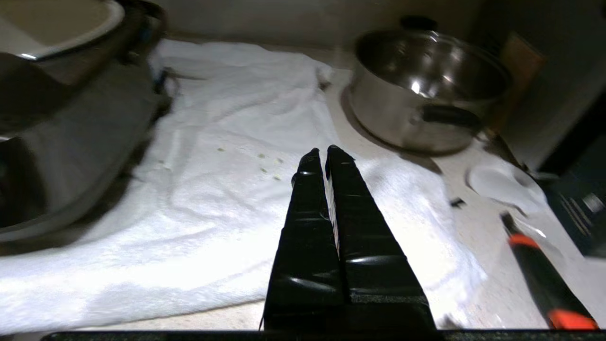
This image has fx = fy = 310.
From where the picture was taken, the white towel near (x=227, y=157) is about 438 mm away.
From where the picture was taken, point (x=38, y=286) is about 298 mm away.
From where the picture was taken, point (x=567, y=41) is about 398 mm away.
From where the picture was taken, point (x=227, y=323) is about 297 mm away.
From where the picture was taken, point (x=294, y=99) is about 551 mm away.
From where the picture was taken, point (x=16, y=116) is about 233 mm away.
